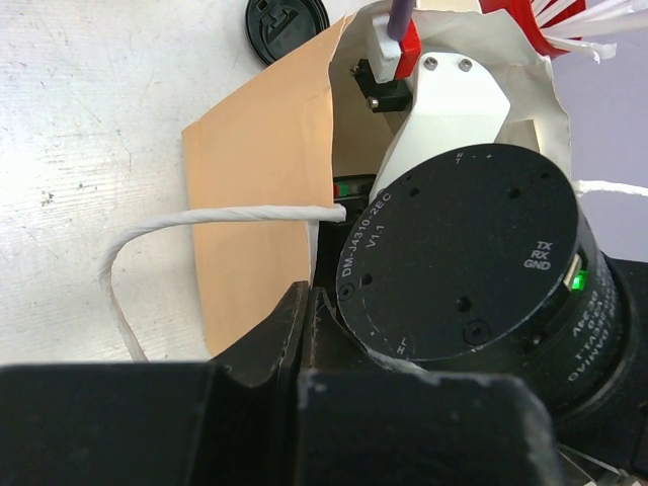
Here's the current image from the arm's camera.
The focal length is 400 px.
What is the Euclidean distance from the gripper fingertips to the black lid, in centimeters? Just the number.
35.5

